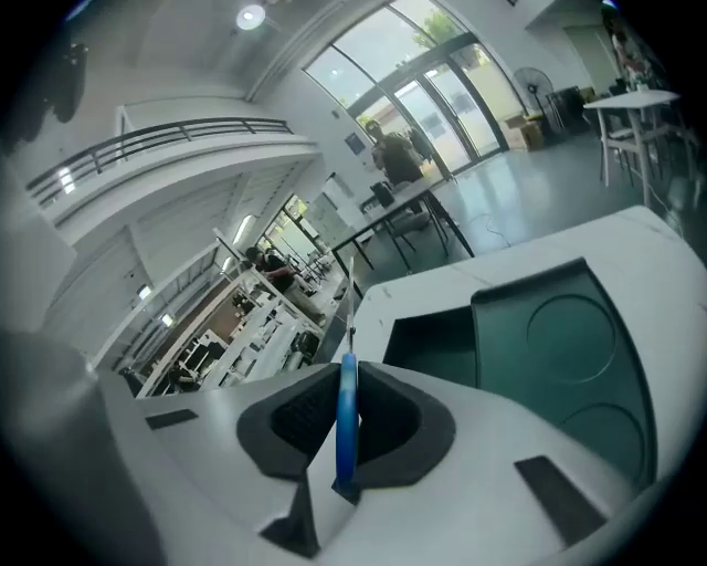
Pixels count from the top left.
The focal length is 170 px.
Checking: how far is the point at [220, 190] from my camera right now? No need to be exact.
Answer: approx. 7 ft
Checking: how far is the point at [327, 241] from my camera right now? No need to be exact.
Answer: approx. 15 ft
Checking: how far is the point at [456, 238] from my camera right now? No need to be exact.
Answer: approx. 5 ft
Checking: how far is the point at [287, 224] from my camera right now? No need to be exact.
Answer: approx. 18 ft
